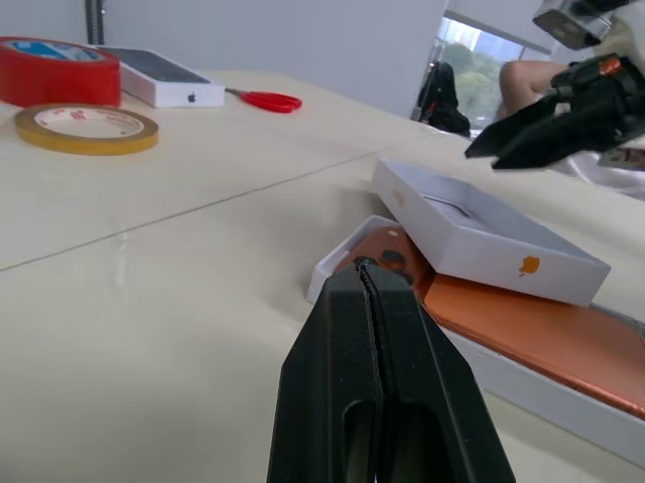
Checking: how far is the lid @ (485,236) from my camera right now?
Close to 0.197 meters.

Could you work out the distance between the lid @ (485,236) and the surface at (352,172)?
Approximately 0.217 meters.

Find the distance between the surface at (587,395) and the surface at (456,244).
My estimate is 0.085 meters.

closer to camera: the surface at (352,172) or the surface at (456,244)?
The surface at (456,244).

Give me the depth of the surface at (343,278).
0.082 meters, roughly.

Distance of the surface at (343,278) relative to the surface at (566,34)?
My estimate is 0.272 meters.

